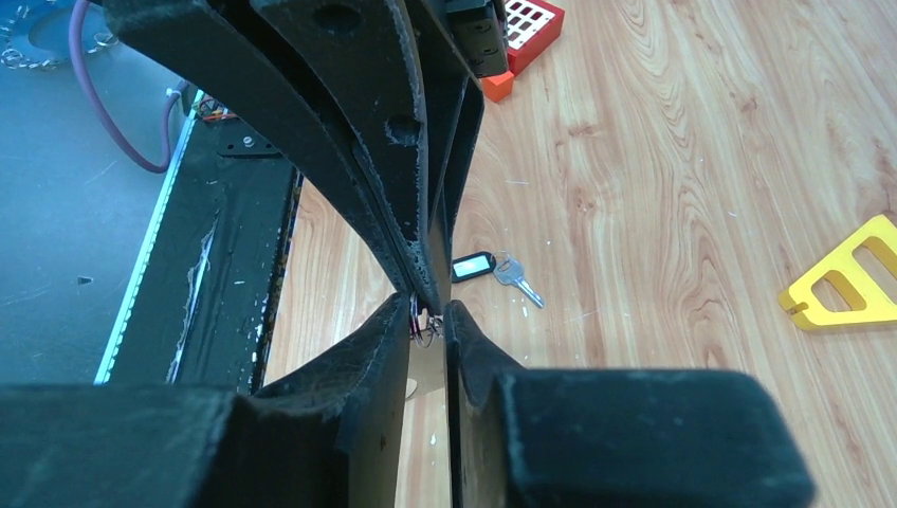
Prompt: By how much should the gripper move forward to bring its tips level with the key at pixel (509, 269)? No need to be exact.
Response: 6in.

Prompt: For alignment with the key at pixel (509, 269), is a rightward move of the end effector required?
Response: Yes.

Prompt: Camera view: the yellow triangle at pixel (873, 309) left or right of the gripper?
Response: Right.

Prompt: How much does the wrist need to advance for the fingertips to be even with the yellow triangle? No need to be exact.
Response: 4in.

